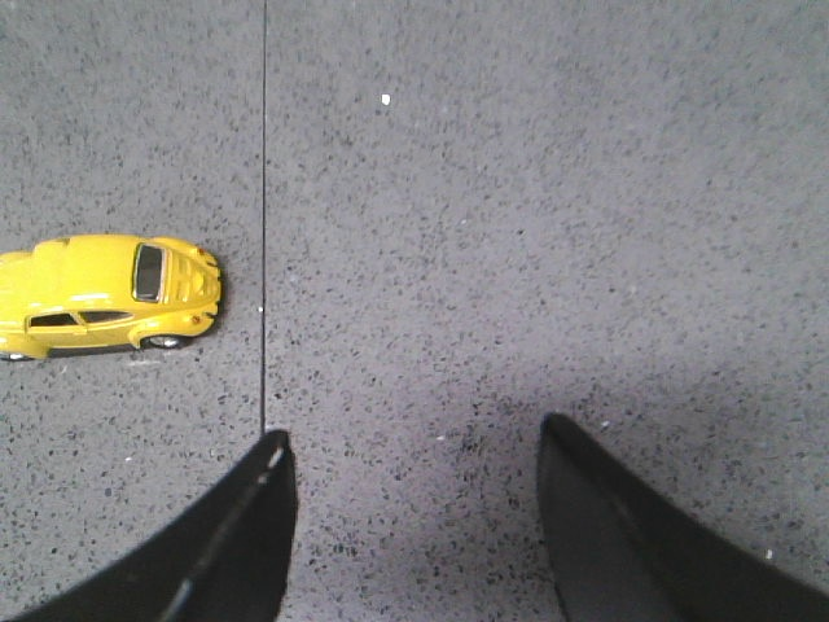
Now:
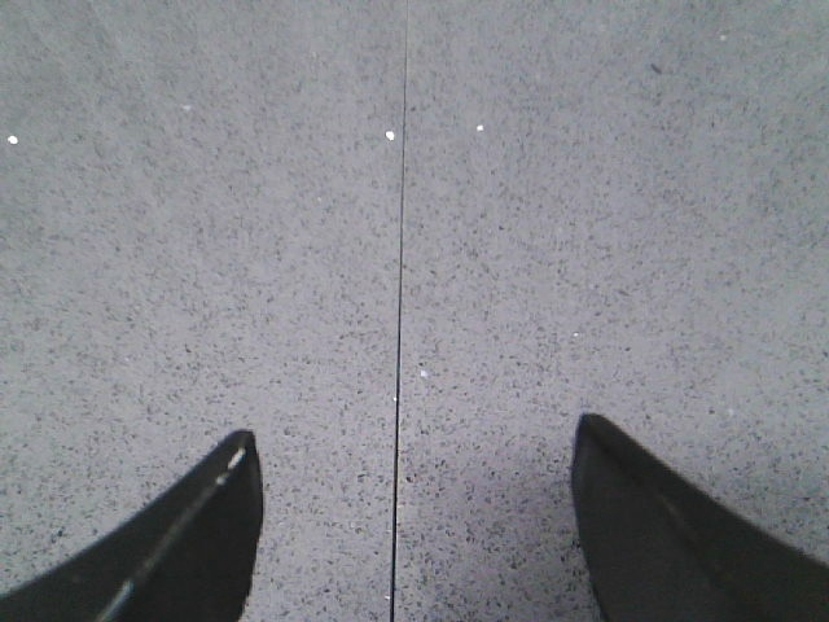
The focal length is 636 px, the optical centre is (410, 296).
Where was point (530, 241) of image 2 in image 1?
[411, 124]
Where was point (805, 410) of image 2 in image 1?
[712, 279]
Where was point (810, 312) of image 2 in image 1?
[716, 176]
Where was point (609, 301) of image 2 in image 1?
[499, 182]
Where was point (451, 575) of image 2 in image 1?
[327, 497]
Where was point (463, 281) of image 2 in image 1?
[336, 174]
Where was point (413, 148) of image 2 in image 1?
[276, 30]
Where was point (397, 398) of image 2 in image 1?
[262, 309]
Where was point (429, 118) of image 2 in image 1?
out of view
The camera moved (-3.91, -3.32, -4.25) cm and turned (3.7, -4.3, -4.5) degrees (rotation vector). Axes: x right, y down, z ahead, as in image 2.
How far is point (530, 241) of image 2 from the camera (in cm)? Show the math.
Match in image 1: (411, 124)
Lens distortion: small
With the camera's turn undone = (411, 124) rotated by (-3.7, 4.3, 4.5) degrees = (470, 169)
Disparity in y = 169 - 241 = -72 px
Pixels from centre = 169 - 296 = -127 px
Depth = (focal length * move down - pixels from centre * move ahead) / disparity = (636 * (-3.32) - (-127) * (-4.25)) / (-72) = (-2111.52 - 539.75) / (-72) = -2651.27 / (-72) = 36.8 cm
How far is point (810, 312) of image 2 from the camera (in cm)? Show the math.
Match in image 1: (716, 176)
Lens distortion: small
With the camera's turn undone = (716, 176) rotated by (-3.7, 4.3, 4.5) degrees = (781, 241)
Disparity in y = 241 - 312 = -71 px
Pixels from centre = 241 - 296 = -55 px
Depth = (focal length * move down - pixels from centre * move ahead) / disparity = (636 * (-3.32) - (-55) * (-4.25)) / (-71) = (-2111.52 - 233.75) / (-71) = -2345.27 / (-71) = 33.0 cm
